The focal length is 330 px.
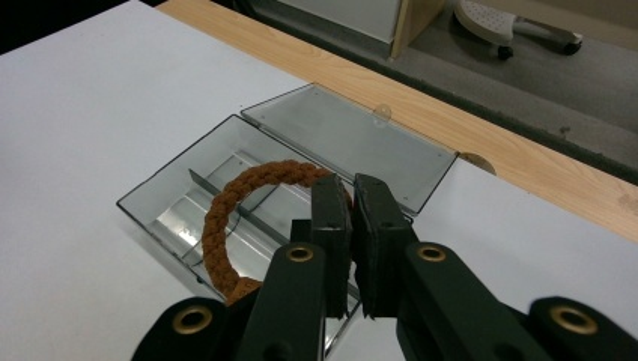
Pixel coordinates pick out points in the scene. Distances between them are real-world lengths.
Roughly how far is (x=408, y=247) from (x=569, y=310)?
0.029 m

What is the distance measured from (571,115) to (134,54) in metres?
1.538

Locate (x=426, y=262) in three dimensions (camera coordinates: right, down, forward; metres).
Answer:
(0.022, 0.017, 0.066)

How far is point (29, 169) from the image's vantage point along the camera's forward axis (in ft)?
1.009

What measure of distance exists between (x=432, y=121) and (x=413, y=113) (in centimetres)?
2.5

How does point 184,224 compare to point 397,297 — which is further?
point 184,224

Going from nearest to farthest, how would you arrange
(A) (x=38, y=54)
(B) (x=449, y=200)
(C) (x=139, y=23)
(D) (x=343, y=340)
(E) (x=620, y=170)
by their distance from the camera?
(D) (x=343, y=340), (B) (x=449, y=200), (A) (x=38, y=54), (C) (x=139, y=23), (E) (x=620, y=170)

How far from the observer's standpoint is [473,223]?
0.937 feet

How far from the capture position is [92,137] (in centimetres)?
33.4

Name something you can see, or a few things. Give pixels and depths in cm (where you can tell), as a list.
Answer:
- brown braided ring (220, 206)
- box (161, 191): 26.7 cm

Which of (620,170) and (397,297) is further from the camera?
(620,170)

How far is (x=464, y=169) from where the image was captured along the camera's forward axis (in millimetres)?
321

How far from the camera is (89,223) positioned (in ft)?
0.902

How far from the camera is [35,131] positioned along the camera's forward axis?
0.337 metres

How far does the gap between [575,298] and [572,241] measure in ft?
0.168

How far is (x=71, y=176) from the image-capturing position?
30.4 cm

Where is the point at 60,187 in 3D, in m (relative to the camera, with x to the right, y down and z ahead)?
(-0.235, 0.006, 0.296)

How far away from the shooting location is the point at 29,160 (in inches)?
12.37
